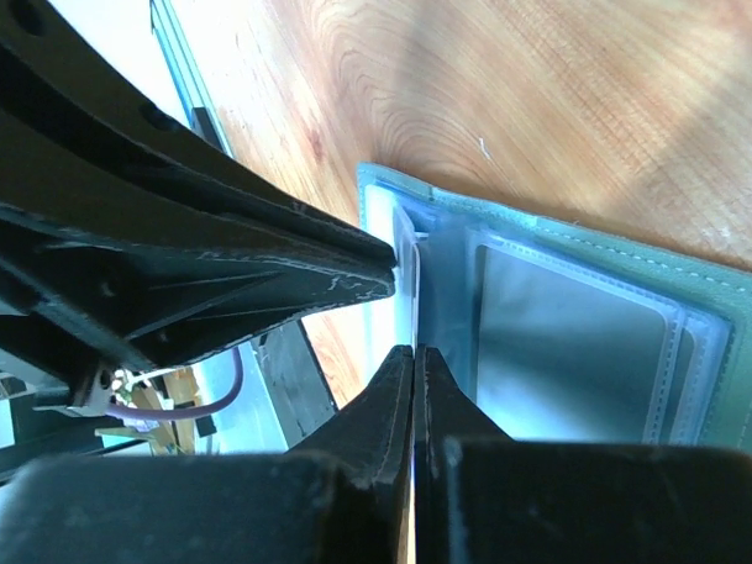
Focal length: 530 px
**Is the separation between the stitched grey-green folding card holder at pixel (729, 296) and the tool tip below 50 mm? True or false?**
false

